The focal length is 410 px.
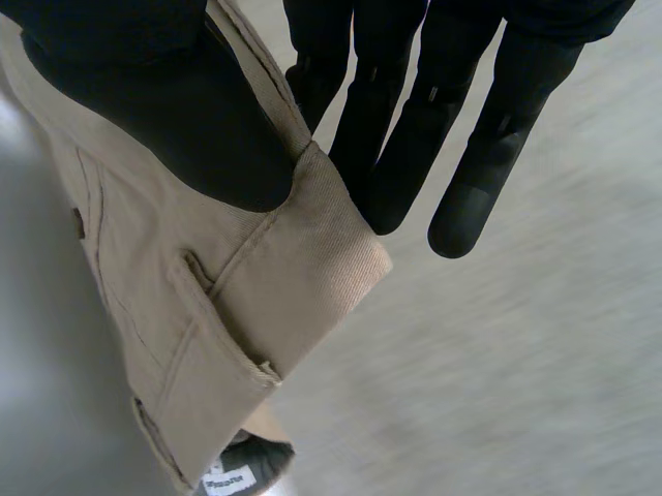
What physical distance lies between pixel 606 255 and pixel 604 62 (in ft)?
0.840

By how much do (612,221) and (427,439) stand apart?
1.152 ft

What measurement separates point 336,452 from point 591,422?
0.301 m

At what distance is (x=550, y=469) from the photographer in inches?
18.33

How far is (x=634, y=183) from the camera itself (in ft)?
1.637

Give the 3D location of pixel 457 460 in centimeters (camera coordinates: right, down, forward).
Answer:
(15.6, 25.9, 48.4)

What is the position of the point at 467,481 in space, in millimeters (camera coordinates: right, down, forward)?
(165, 281, 479)

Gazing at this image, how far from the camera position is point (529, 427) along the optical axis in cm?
47.6

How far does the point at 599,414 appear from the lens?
1.529ft

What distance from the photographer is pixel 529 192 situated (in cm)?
51.9

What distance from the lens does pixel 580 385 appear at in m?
0.474

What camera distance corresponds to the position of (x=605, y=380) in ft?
1.543

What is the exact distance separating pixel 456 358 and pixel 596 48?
0.447 metres

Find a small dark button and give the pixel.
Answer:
(78, 221)

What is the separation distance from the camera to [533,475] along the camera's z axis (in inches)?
18.41
